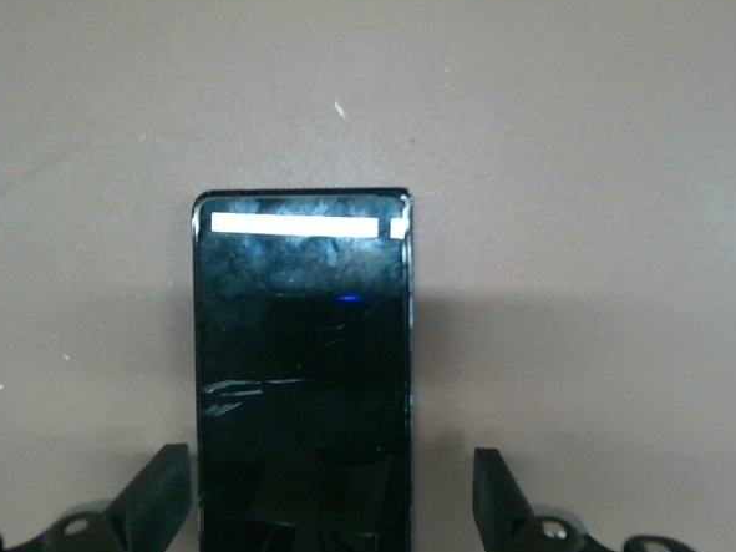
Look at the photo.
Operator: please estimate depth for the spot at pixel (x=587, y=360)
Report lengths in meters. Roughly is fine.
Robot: 0.16 m
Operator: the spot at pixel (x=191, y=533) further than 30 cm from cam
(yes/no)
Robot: no
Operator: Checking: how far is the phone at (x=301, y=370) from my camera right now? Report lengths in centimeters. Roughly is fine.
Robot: 15 cm
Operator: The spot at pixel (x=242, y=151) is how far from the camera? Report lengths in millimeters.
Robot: 161 mm
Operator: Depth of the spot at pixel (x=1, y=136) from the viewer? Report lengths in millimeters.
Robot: 159 mm
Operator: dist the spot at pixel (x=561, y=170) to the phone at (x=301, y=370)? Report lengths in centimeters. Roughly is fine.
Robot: 11 cm
